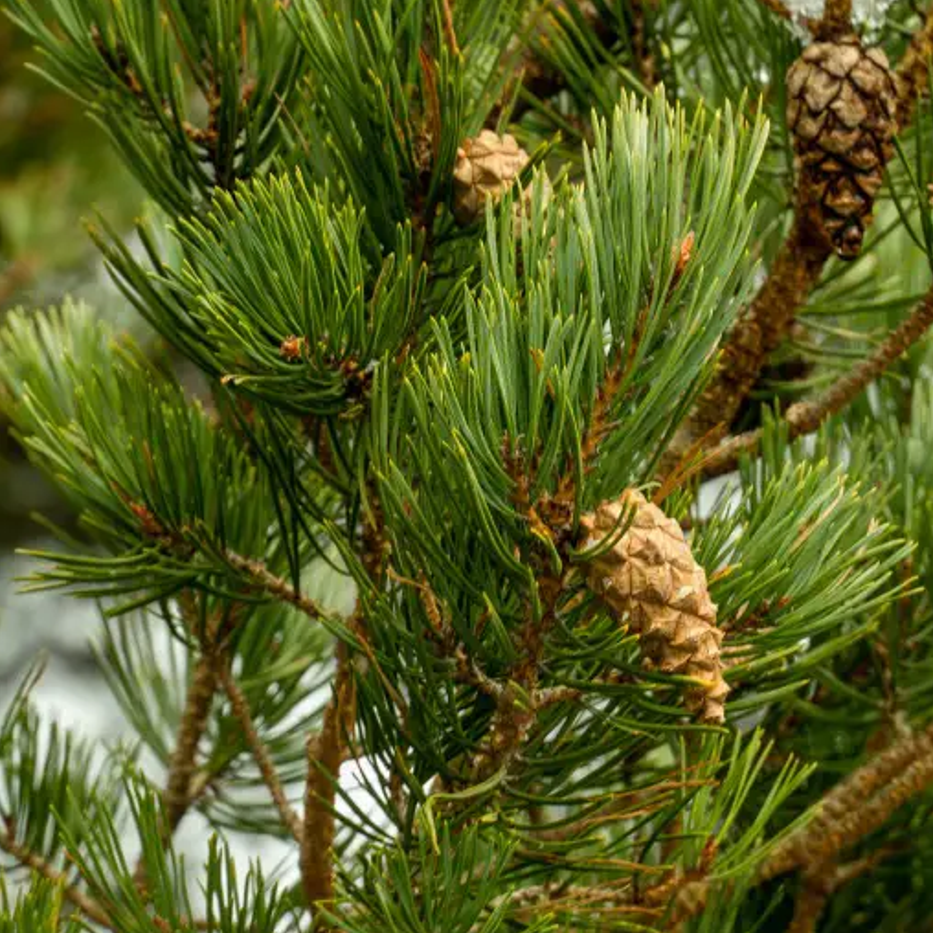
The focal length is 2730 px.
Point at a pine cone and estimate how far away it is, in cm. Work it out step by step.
Location: (660, 597)
Edge pixels: (612, 502), (720, 722)
Apparent span = √((720 − 612)² + (722 − 502)²) = 245 px
Real span ≈ 4.7 cm
Distance = focal length × real span / apparent span = 2730 × 4.7 / 245 = 52.4 cm
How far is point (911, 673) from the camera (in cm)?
67.7
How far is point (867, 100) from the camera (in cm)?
59.0
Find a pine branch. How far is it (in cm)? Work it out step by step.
Location: (327, 783)
Edge pixels: (316, 926), (357, 618)
Apparent span = √((357 − 316)² + (926 − 618)²) = 311 px
Real span ≈ 7.1 cm
Distance = focal length × real span / apparent span = 2730 × 7.1 / 311 = 62.3 cm
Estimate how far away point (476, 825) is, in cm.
54.3
